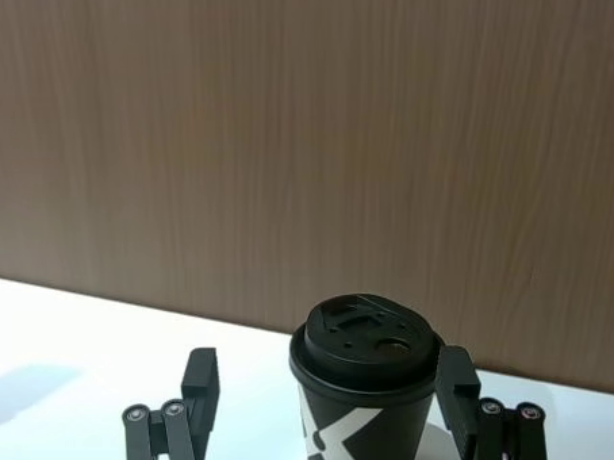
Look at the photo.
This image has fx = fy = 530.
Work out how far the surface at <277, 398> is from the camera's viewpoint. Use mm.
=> ~411 mm.
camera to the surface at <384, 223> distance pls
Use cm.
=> ~43.6 cm.
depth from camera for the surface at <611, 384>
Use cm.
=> ~42.4 cm.
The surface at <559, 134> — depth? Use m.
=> ~0.376 m.
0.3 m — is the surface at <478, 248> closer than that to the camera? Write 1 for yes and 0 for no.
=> 0
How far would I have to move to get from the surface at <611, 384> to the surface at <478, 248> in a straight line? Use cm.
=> ~15.5 cm.
